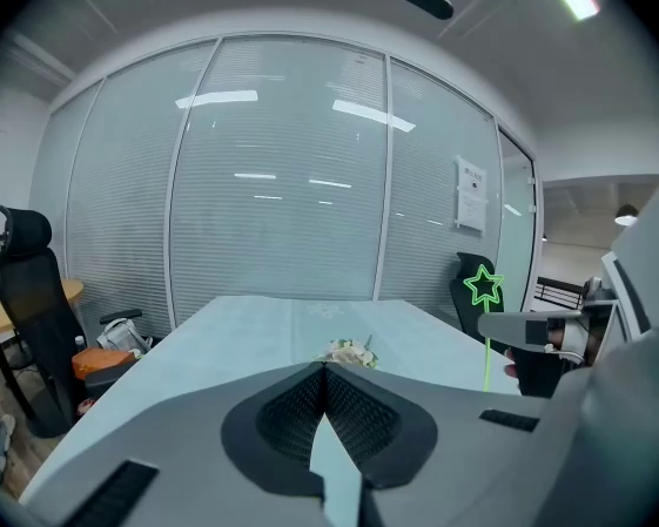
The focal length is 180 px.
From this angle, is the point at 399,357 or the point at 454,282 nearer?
the point at 399,357

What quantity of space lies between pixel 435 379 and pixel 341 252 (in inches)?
26.67

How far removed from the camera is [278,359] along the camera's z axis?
0.386 m

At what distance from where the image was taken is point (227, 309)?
2.069 ft

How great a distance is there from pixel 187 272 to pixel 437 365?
1.112 meters

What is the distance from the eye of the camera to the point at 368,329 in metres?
0.600

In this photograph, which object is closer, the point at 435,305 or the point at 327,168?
the point at 327,168

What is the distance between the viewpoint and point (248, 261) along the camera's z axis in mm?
819

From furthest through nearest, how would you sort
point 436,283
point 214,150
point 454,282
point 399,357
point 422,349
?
point 436,283 > point 454,282 > point 214,150 > point 422,349 > point 399,357

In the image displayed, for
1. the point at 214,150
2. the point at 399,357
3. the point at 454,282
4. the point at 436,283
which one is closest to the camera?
the point at 399,357

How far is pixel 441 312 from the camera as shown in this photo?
1094 mm

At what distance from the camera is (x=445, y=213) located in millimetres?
1012

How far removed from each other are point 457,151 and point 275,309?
59.69 inches

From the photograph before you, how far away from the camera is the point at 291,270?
860 millimetres

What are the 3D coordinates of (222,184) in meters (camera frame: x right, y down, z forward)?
(-0.517, -0.389, 0.757)

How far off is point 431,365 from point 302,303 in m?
0.580

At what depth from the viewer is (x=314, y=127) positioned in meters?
0.800

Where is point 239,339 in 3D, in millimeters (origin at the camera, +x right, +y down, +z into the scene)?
(-255, 213, 441)

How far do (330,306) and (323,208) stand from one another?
0.477m

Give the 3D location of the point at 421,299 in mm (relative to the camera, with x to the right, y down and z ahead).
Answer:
(583, 227, 1041)

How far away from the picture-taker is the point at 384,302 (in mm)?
932

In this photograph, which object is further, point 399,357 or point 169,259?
point 169,259

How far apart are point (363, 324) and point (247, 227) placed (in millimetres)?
681
